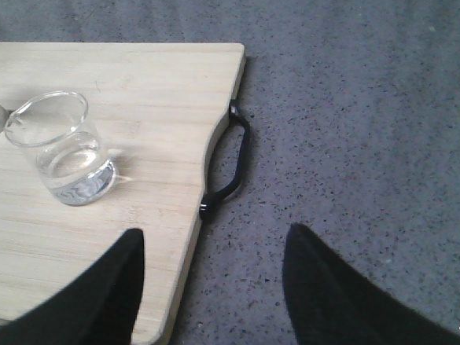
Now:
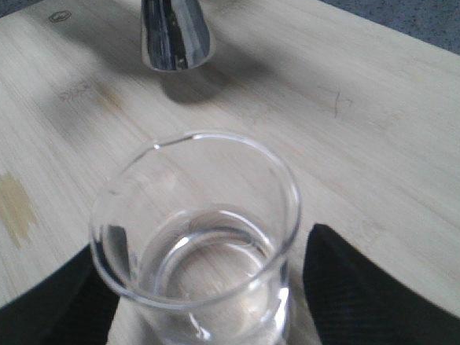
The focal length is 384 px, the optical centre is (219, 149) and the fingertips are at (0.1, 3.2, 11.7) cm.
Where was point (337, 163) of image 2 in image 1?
[110, 110]
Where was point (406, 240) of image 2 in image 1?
[151, 121]
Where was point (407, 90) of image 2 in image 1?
[128, 67]
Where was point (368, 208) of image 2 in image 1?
[130, 118]
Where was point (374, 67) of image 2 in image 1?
[108, 63]
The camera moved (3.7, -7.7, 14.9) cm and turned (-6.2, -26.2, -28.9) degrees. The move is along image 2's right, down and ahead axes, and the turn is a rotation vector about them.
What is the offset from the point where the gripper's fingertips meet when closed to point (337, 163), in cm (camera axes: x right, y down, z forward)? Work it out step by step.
In image 1: (110, 110)
Lens distortion: small
With the camera's turn undone = (110, 110) rotated by (6.2, 26.2, 28.9) degrees = (325, 65)
Shift in y = 65 − 163 = -98 px
Pixels from centre = 65 − 149 = -84 px
Depth = (focal length × move down − pixels from centre × move ahead) ÷ shift = (384 × (-7.7) − (-84) × 14.9) ÷ (-98) = (-2956.8 − (-1251.6)) ÷ (-98) = -1705.2 ÷ (-98) = 17.4 cm
Right of the camera = (x − centre x) × depth ÷ focal length = (337 − 219) × 17.4 ÷ 384 = 5.3 cm
Down from the camera = (y − centre y) × depth ÷ focal length = (163 − 149) × 17.4 ÷ 384 = 0.6 cm
Offset = (right, down, depth) − fingertips = (5.3, 0.6, 17.4) − (0.1, 3.2, 11.7) = (5.2, -2.6, 5.7) cm
Between the fingers? no
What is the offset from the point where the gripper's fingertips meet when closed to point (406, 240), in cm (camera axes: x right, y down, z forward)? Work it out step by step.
In image 1: (151, 121)
Lens distortion: small
With the camera's turn undone = (151, 121) rotated by (6.2, 26.2, 28.9) degrees = (358, 93)
Shift in y = 93 − 240 = -147 px
Pixels from centre = 93 − 149 = -56 px
Depth = (focal length × move down − pixels from centre × move ahead) ÷ shift = (384 × (-7.7) − (-56) × 14.9) ÷ (-147) = (-2956.8 − (-834.4)) ÷ (-147) = -2122.4 ÷ (-147) = 14.4 cm
Right of the camera = (x − centre x) × depth ÷ focal length = (406 − 219) × 14.4 ÷ 384 = 7.0 cm
Down from the camera = (y − centre y) × depth ÷ focal length = (240 − 149) × 14.4 ÷ 384 = 3.4 cm
Offset = (right, down, depth) − fingertips = (7.0, 3.4, 14.4) − (0.1, 3.2, 11.7) = (6.9, 0.2, 2.7) cm
Between the fingers? no
